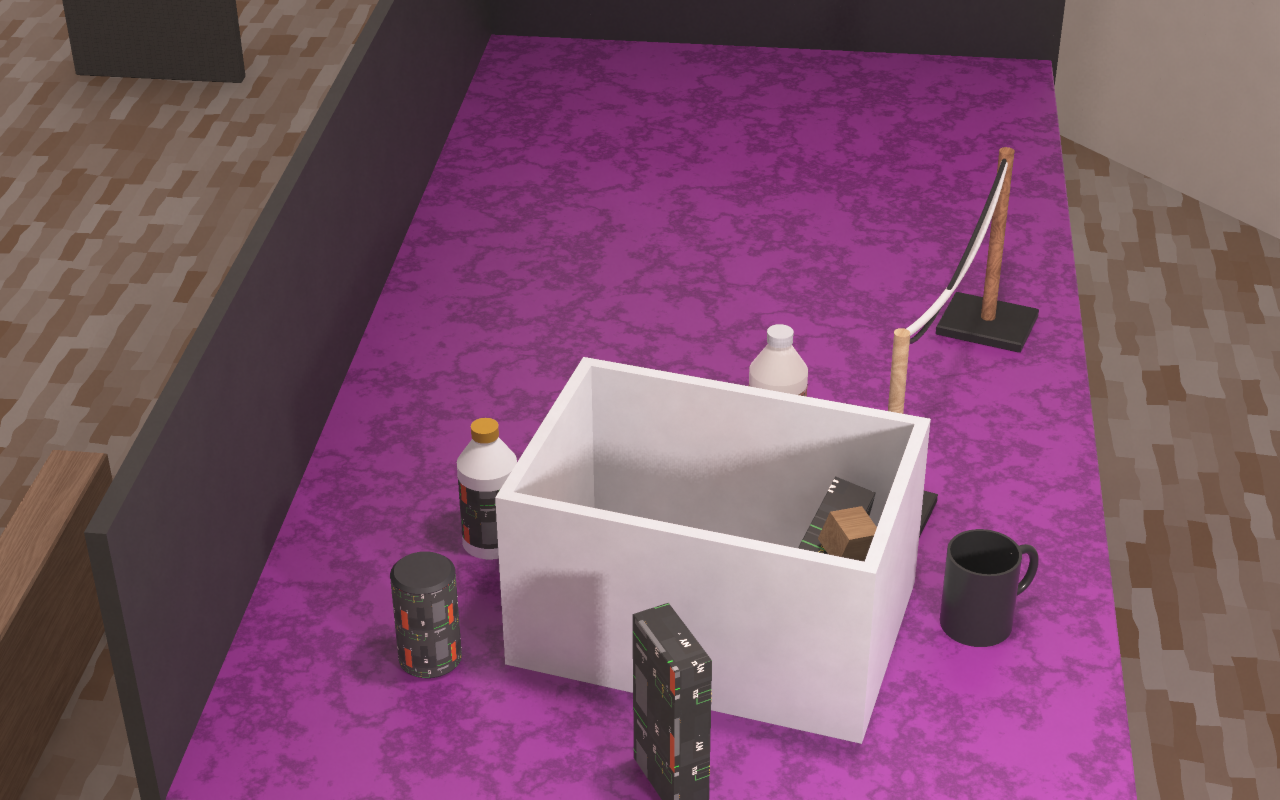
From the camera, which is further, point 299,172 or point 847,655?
point 299,172

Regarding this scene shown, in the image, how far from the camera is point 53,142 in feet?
15.781

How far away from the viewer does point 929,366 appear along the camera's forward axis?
2520mm

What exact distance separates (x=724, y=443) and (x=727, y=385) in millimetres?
71

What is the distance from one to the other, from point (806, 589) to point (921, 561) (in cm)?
35.5

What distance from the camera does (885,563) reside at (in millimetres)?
1902

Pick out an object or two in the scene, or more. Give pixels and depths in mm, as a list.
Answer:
- mug (983, 586): 2041 mm
- box (671, 705): 1815 mm

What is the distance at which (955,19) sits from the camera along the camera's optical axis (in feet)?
10.596

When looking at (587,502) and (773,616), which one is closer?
(773,616)

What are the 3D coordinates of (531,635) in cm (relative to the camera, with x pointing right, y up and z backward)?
(-11.1, -24.1, -203.4)

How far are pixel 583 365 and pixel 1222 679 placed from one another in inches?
62.38

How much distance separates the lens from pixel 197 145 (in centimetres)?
479.3

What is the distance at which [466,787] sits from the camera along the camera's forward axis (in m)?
1.927

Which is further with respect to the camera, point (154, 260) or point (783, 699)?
point (154, 260)

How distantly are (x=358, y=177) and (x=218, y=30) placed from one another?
2.658 meters

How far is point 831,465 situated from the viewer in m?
2.105

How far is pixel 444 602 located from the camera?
2.001m

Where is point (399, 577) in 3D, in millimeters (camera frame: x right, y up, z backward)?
(-242, -179, -1997)
